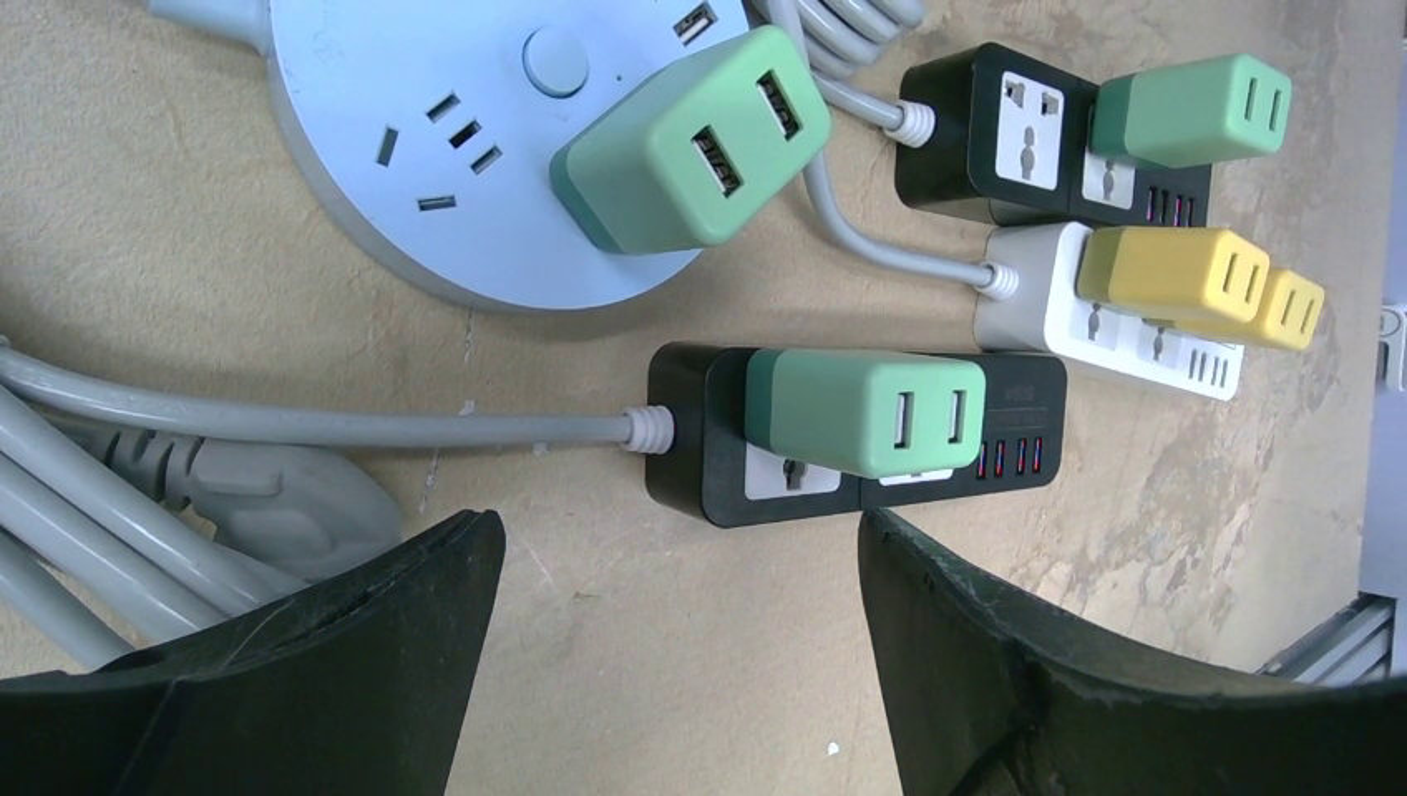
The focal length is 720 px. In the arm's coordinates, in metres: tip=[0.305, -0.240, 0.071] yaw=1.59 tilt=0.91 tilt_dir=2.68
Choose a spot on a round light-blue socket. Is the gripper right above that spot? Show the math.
Round light-blue socket: at (382, 216)
Where the gripper would land: (575, 484)
Offset right in the image ≈ -0.052 m
Offset up in the image ≈ 0.063 m
Image right, in the arm's axes = (cos(yaw), sin(yaw)) = (cos(1.59), sin(1.59)) = (-0.019, 1.000)
Image up, in the arm's axes = (-sin(yaw), cos(yaw)) = (-1.000, -0.019)
Move = offset right × image right + offset up × image up = -0.052 × (-0.019, 1.000) + 0.063 × (-1.000, -0.019) = (-0.062, -0.053) m
Goal = tip + move = (0.305, -0.240) + (-0.062, -0.053) = (0.243, -0.293) m
Length of the move = √((-0.062)² + (-0.053)²) = 0.082 m
Lined up (within 0.02 m)? 0.082 ≥ 0.02, so no
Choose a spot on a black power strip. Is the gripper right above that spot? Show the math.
Black power strip: at (714, 481)
Where the gripper would land: (575, 484)
Offset right in the image ≈ 0.026 m
Offset up in the image ≈ 0.003 m
Image right, in the arm's axes = (cos(yaw), sin(yaw)) = (cos(1.59), sin(1.59)) = (-0.019, 1.000)
Image up, in the arm's axes = (-sin(yaw), cos(yaw)) = (-1.000, -0.019)
Move = offset right × image right + offset up × image up = 0.026 × (-0.019, 1.000) + 0.003 × (-1.000, -0.019) = (-0.003, 0.026) m
Goal = tip + move = (0.305, -0.240) + (-0.003, 0.026) = (0.302, -0.214) m
Length of the move = √((-0.003)² + 0.026²) = 0.026 m
Lined up (within 0.02 m)? 0.026 ≥ 0.02, so no
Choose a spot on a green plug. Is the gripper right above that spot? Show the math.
Green plug: at (1192, 108)
Where the gripper would land: (575, 484)
Offset right in the image ≈ 0.178 m
Offset up in the image ≈ 0.116 m
Image right, in the arm's axes = (cos(yaw), sin(yaw)) = (cos(1.59), sin(1.59)) = (-0.019, 1.000)
Image up, in the arm's axes = (-sin(yaw), cos(yaw)) = (-1.000, -0.019)
Move = offset right × image right + offset up × image up = 0.178 × (-0.019, 1.000) + 0.116 × (-1.000, -0.019) = (-0.119, 0.176) m
Goal = tip + move = (0.305, -0.240) + (-0.119, 0.176) = (0.186, -0.064) m
Length of the move = √((-0.119)² + 0.176²) = 0.212 m
Lined up (within 0.02 m)? 0.212 ≥ 0.02, so no
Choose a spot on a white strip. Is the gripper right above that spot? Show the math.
White strip: at (1037, 282)
Where the gripper would land: (575, 484)
Offset right in the image ≈ 0.165 m
Offset up in the image ≈ 0.064 m
Image right, in the arm's axes = (cos(yaw), sin(yaw)) = (cos(1.59), sin(1.59)) = (-0.019, 1.000)
Image up, in the arm's axes = (-sin(yaw), cos(yaw)) = (-1.000, -0.019)
Move = offset right × image right + offset up × image up = 0.165 × (-0.019, 1.000) + 0.064 × (-1.000, -0.019) = (-0.067, 0.164) m
Goal = tip + move = (0.305, -0.240) + (-0.067, 0.164) = (0.238, -0.076) m
Length of the move = √((-0.067)² + 0.164²) = 0.177 m
Lined up (within 0.02 m)? 0.177 ≥ 0.02, so no
